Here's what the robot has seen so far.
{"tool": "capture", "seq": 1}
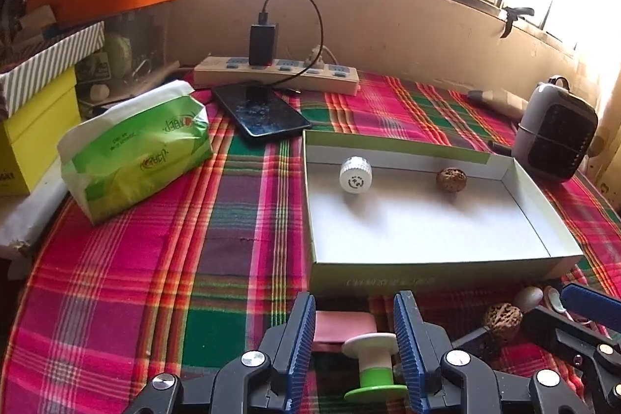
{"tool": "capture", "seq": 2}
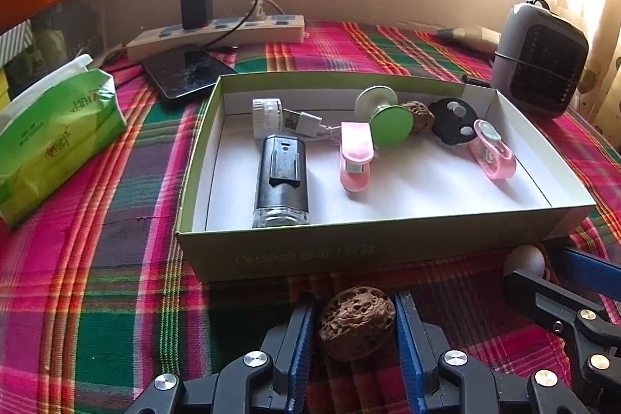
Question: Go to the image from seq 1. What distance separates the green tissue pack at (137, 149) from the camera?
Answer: 7.7 inches

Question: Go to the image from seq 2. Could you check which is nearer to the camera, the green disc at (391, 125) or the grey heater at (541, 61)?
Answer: the green disc

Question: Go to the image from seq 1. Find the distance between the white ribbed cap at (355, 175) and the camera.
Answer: 9.7 inches

